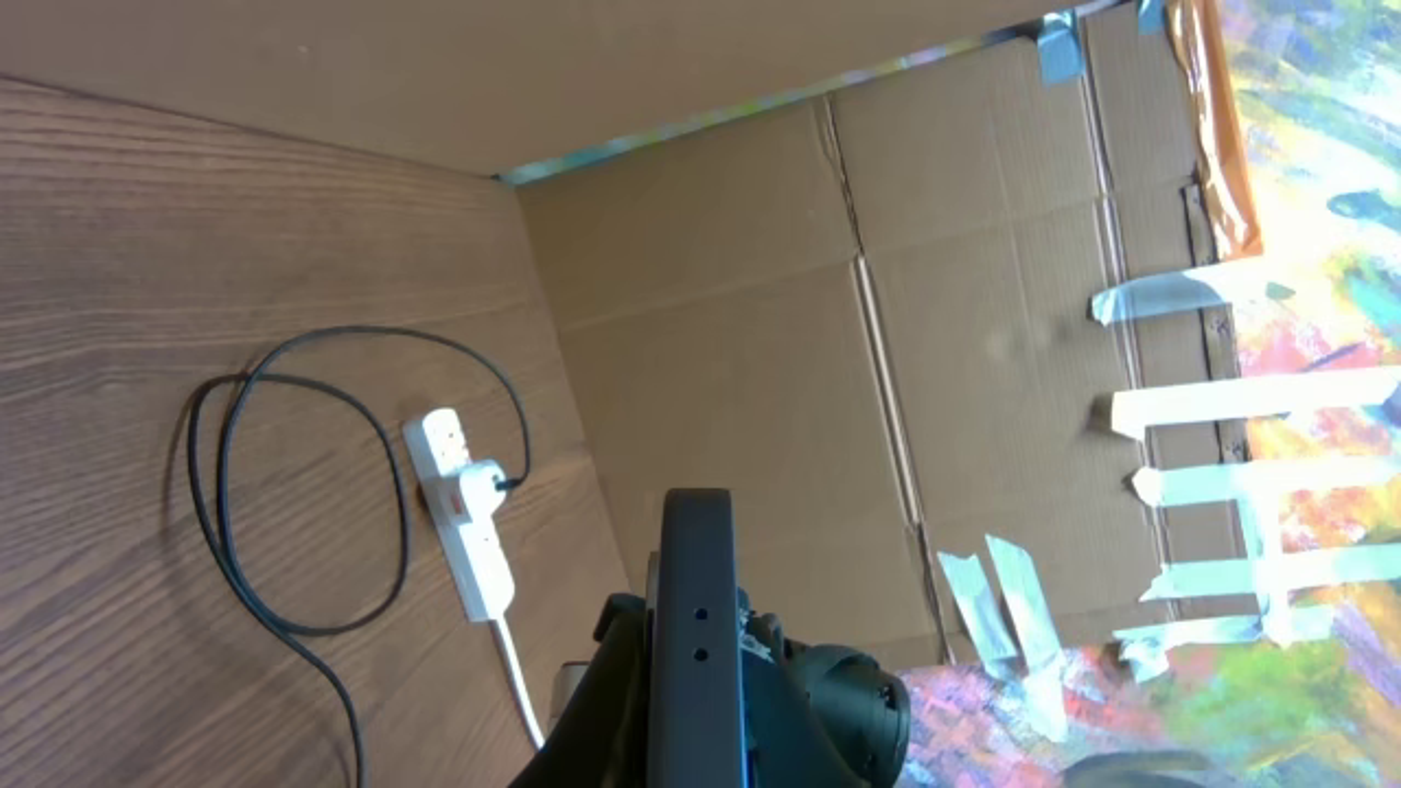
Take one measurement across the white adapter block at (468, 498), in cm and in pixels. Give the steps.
Real size ≈ 20.6 cm
Opposite edges: (437, 410), (507, 605)
Size in the image = √((507 − 437)² + (605 − 410)²) = 207 px
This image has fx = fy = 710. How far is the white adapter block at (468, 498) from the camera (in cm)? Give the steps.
Depth = focal length × real size / size in the image = 710 × 20.6 / 207 = 70.7 cm
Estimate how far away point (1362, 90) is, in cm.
81.2
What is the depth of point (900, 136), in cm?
89.8
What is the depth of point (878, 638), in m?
1.021
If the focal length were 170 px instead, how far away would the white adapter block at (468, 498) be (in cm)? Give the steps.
Depth = focal length × real size / size in the image = 170 × 20.6 / 207 = 16.9 cm
